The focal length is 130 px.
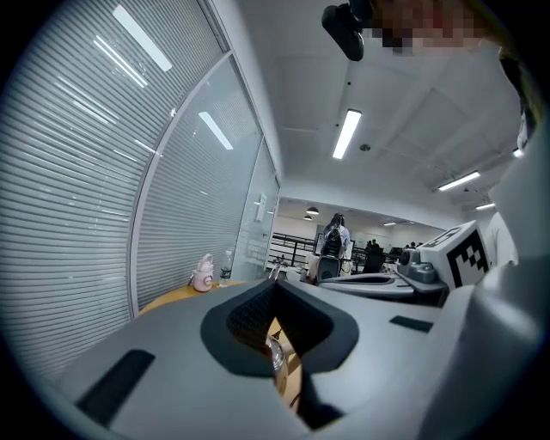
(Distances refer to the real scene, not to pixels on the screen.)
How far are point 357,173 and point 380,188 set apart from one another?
90.7 centimetres

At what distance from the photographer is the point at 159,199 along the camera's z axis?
494mm

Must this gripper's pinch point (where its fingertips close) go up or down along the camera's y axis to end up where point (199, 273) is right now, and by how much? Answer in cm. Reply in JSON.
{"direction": "down", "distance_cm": 23.2}

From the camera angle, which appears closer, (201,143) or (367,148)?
(201,143)

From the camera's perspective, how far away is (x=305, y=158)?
373.0cm

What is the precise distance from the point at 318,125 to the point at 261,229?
8.645 feet

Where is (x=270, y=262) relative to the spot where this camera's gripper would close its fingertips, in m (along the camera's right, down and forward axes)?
(-0.171, 1.299, 3.762)

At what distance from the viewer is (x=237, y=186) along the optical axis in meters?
1.248

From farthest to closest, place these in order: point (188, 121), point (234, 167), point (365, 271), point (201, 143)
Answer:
point (365, 271)
point (234, 167)
point (201, 143)
point (188, 121)

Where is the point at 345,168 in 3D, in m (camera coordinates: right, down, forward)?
(2.166, -1.544, 3.557)

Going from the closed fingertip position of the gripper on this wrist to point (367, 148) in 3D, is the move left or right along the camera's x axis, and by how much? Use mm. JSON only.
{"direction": "right", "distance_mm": 1617}

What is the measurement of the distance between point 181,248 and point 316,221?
456.6cm

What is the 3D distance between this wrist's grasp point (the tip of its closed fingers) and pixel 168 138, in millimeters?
749

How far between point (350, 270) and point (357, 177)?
2.792m

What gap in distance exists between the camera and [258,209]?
202.9 centimetres

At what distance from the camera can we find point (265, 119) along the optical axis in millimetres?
1525

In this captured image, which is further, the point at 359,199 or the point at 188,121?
the point at 359,199

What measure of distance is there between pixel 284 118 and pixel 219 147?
2.435 m

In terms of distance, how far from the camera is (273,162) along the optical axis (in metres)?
2.325

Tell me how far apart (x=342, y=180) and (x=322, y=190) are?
2.320 feet

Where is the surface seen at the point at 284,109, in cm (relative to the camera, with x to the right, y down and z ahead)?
(17.7, -228.4, 222.4)

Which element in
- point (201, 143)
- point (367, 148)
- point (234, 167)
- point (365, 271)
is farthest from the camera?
point (365, 271)

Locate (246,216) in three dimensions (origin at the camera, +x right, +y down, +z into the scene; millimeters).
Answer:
(-365, -34, 1585)

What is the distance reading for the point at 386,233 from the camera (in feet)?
14.104

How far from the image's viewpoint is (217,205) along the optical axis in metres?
0.988

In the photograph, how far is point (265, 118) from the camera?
4.977 feet

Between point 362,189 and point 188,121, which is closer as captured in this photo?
point 188,121
